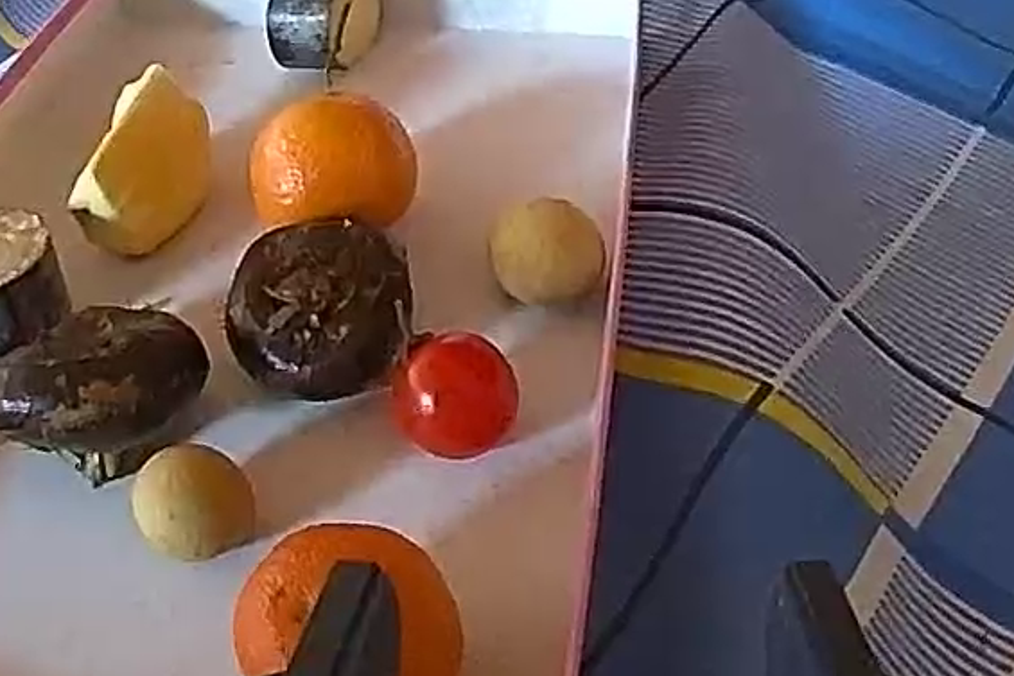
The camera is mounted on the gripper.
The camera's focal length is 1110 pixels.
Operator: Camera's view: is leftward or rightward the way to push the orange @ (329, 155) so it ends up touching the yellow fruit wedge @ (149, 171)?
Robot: leftward
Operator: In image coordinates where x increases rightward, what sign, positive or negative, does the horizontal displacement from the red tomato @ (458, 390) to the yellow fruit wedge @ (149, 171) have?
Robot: negative
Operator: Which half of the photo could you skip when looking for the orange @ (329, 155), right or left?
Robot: right
